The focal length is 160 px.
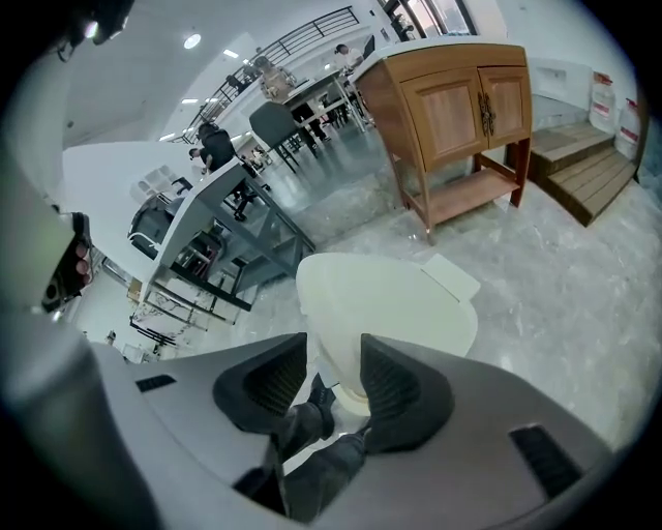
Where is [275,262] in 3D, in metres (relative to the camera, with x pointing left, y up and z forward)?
(0.276, -0.013, 0.743)

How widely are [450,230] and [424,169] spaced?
16.58 inches

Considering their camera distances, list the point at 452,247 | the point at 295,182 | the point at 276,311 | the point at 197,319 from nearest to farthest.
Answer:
the point at 452,247, the point at 276,311, the point at 295,182, the point at 197,319

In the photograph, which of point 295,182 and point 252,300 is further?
point 295,182

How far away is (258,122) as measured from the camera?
1179 millimetres

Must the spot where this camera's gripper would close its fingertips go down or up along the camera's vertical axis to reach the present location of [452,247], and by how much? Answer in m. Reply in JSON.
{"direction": "up", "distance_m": 0.109}

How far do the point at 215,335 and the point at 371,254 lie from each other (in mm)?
1611

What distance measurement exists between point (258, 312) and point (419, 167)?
4.209 ft

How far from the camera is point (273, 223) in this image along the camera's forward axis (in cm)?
99.2

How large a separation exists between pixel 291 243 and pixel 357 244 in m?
0.439

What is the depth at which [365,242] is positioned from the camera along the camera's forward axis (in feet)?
3.075

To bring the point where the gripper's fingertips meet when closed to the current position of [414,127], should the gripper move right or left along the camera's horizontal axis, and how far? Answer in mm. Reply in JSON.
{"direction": "right", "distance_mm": 235}

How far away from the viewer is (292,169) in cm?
175.5

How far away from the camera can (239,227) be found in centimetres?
59.3

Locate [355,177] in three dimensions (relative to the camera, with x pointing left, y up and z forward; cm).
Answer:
(-13.7, 48.2, 85.2)

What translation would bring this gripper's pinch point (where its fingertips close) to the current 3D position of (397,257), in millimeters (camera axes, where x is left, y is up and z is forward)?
(-344, 66, 659)

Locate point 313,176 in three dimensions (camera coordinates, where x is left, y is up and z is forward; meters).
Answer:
(0.153, 0.713, 1.244)

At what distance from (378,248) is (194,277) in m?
1.177

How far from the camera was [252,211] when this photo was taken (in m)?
1.710

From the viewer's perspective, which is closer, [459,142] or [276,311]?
[459,142]

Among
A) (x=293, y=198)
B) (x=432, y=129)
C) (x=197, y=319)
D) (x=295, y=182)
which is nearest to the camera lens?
(x=432, y=129)

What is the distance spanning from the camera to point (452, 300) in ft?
0.689

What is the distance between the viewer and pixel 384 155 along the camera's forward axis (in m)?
0.847

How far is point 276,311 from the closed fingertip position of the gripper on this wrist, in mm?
1008

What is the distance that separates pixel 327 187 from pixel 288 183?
844 millimetres

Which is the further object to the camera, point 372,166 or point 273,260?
point 372,166

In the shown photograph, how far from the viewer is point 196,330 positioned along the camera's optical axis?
1559mm
